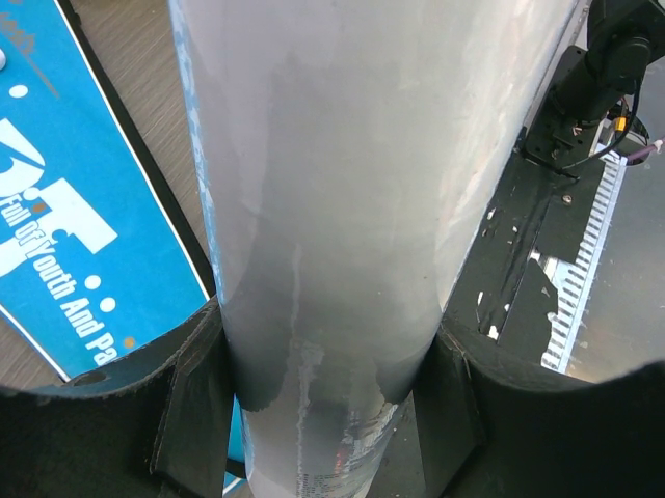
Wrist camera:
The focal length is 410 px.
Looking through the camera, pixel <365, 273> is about 0.071 m away.
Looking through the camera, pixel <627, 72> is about 0.383 m away.
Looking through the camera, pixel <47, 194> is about 0.355 m away.
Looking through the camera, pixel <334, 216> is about 0.063 m away.
